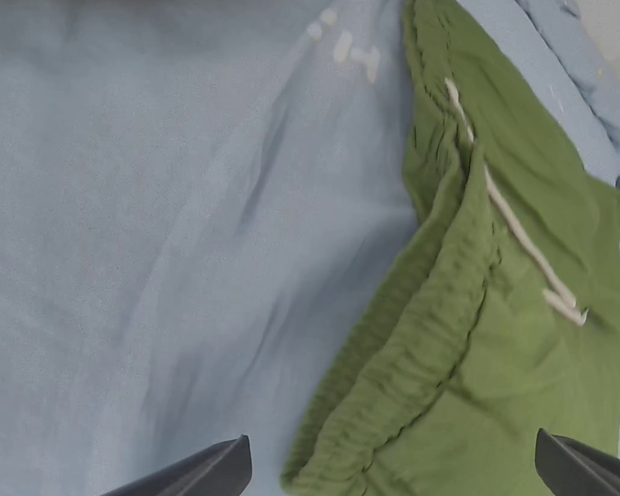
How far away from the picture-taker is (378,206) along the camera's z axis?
0.156m

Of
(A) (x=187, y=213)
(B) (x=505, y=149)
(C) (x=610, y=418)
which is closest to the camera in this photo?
(A) (x=187, y=213)

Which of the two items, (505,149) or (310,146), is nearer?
(310,146)

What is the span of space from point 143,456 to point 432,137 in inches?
7.20

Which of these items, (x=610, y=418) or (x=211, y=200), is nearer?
(x=211, y=200)

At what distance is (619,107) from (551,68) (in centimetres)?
38.1

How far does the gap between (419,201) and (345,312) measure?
0.242 feet

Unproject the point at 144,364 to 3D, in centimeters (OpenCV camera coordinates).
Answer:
(-5.6, 3.6, 9.6)

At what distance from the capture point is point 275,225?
13.0cm

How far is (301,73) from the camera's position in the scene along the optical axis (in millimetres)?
152

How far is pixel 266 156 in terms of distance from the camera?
135mm

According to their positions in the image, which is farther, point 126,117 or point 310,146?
point 310,146

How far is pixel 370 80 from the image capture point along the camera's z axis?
0.173m

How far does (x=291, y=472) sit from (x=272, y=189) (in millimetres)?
112

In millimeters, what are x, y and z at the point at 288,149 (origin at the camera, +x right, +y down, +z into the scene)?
(-11, -44, 140)

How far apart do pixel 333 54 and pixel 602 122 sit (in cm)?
83.4

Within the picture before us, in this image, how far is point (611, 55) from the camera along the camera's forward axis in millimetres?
1015

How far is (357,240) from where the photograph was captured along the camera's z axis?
0.146m

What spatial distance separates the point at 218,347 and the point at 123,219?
0.055 m

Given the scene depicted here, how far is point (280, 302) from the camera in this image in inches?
4.86

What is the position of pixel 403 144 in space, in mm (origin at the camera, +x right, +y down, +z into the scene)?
(52, -62, 174)

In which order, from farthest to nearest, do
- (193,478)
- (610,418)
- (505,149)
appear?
(610,418)
(505,149)
(193,478)

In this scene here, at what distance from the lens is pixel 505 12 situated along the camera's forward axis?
0.358 meters
